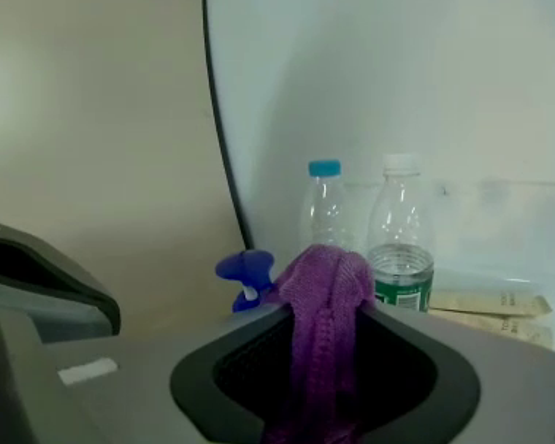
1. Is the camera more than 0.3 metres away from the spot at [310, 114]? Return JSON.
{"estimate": true}
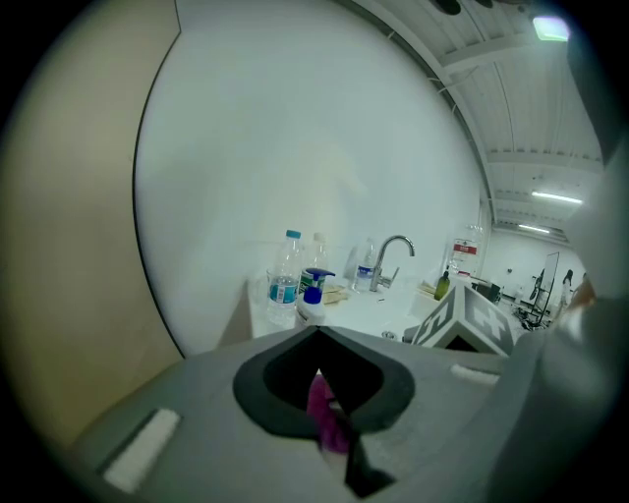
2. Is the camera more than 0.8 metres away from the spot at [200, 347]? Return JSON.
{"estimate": false}
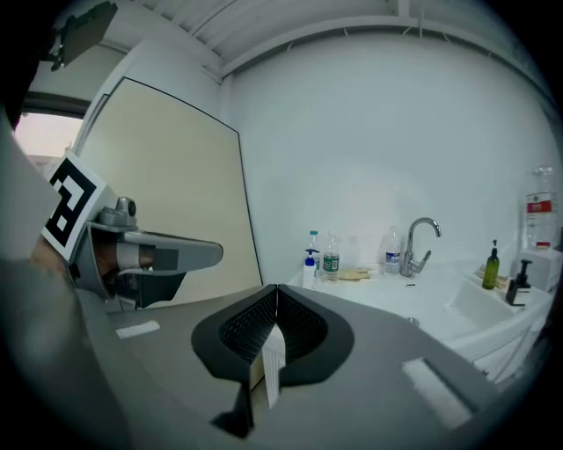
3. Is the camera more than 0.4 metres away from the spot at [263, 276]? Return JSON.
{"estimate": true}
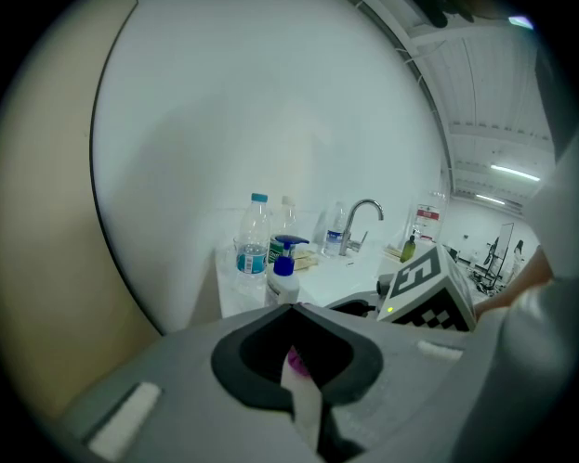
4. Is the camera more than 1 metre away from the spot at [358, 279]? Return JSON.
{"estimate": false}
